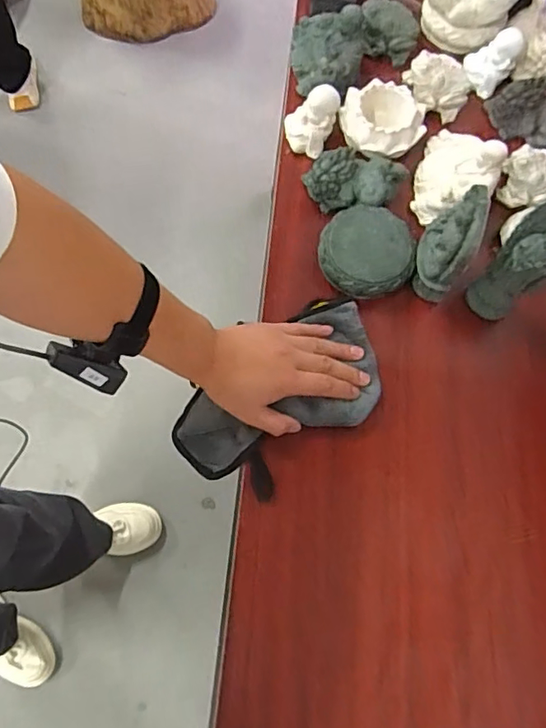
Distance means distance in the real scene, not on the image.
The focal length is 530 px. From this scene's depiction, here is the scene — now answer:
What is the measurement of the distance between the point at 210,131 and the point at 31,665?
1783 mm

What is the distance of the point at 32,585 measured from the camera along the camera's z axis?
3.539 ft

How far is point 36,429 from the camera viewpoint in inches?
55.89

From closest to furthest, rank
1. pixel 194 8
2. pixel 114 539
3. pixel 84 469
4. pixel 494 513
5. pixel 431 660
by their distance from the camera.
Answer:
pixel 431 660 < pixel 494 513 < pixel 114 539 < pixel 84 469 < pixel 194 8

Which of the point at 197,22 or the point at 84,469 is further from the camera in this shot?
the point at 197,22

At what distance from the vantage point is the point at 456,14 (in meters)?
0.75

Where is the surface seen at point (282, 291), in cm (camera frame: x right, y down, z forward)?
(1.0, -8.6, 64.3)

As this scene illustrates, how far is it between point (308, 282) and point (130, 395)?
940mm

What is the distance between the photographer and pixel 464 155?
0.68m

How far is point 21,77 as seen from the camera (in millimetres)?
1722

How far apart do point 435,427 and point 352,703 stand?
0.29m

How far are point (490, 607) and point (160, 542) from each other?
1.03m

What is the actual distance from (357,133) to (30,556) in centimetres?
91.8

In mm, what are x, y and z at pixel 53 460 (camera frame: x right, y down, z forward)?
(-602, 265, 1408)

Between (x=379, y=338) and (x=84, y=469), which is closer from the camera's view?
(x=379, y=338)

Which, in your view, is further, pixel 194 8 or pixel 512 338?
pixel 194 8

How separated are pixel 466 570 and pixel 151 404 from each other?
3.486 ft

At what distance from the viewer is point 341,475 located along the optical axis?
582mm

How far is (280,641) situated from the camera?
52.5cm

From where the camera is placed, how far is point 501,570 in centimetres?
55.2

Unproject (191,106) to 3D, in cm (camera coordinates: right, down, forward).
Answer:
(-30.4, -94.8, 196.2)

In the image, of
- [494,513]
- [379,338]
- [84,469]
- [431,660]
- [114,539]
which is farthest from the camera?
[84,469]

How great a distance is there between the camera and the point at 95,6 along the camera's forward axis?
1.86 m
